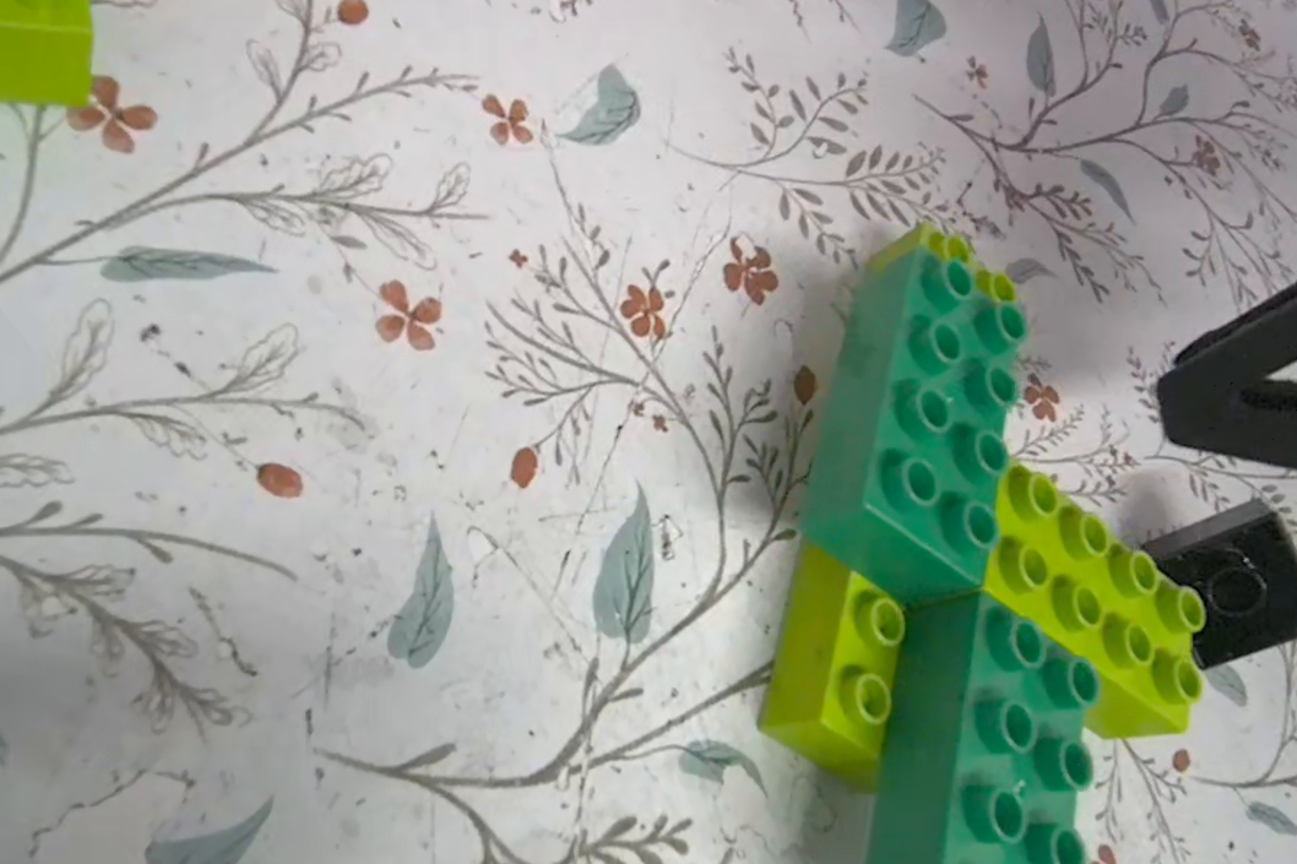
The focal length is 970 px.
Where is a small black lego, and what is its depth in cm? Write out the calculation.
Position in the image: (1234, 599)
Edge pixels: (1206, 519), (1269, 649)
Size in the image = √((1269 − 1206)² + (649 − 519)²) = 144 px
Actual size ≈ 3.8 cm
Depth = focal length × actual size ÷ size in the image = 970 × 3.8 ÷ 144 = 25.6 cm
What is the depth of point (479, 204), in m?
0.20
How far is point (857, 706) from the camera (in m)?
0.19
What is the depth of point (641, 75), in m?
0.24
